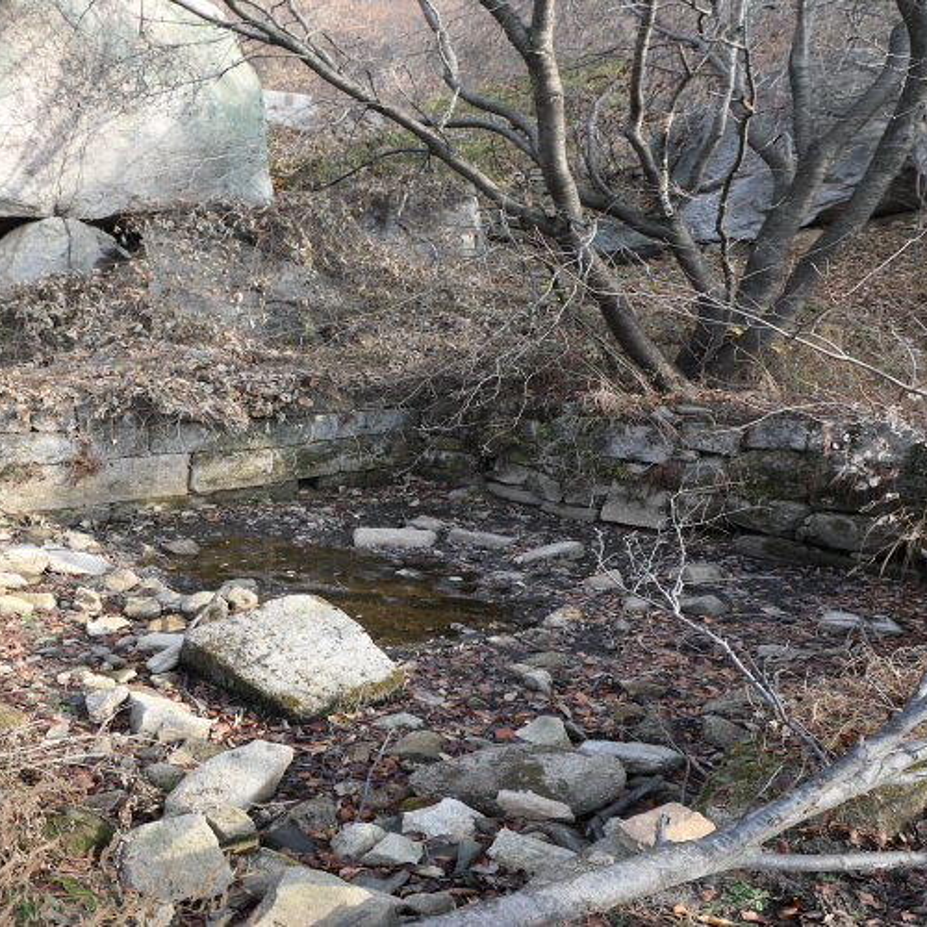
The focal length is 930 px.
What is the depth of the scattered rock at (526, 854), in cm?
236.3
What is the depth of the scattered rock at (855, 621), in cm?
412.3
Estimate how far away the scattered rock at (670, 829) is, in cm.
227.0
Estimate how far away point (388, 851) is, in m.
2.459
